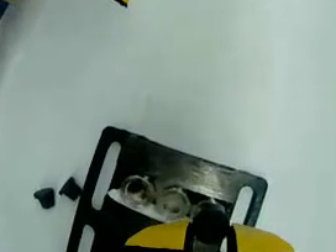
Along the camera's viewing axis, the single dark rubber stopper located at 210,218 is 121 millimeters out.
The point at 22,246 has a depth from the camera of 201 millimeters.
Relative to the camera, the point at 326,179 sits at a depth of 192 millimeters.
